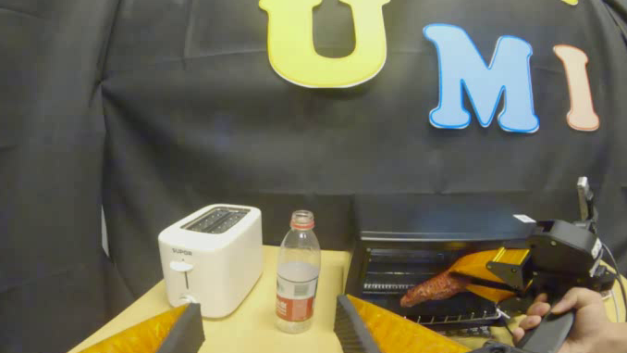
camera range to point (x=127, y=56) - 685 millimeters
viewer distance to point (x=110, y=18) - 636 millimeters
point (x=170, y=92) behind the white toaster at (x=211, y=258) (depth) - 299 millimeters
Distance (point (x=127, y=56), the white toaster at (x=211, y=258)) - 730 millimeters
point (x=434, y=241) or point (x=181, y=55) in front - point (x=434, y=241)
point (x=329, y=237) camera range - 793 millimeters
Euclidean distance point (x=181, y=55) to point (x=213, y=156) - 345 millimeters
